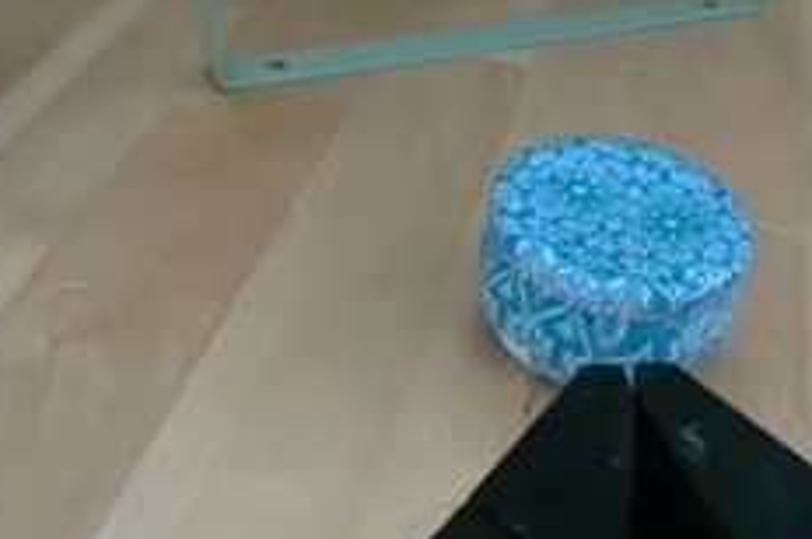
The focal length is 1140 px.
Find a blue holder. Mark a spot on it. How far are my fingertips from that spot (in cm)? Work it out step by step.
Where the fingertips would meet: at (623, 414), depth ≈ 11.0 cm
Blue holder: at (621, 239), depth ≈ 25.5 cm
Forward = object depth − fingertip depth = 25.5 − 11.0 = 14.5 cm
Right of the fingertips ≈ 1.3 cm
Down from the fingertips ≈ -1.4 cm
Distance = √(forward² + right² + down²) = √(14.5² + 1.3² + (-1.4)²) = 14.6 cm
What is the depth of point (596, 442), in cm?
8.5
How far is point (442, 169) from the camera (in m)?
0.329
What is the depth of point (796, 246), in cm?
32.6
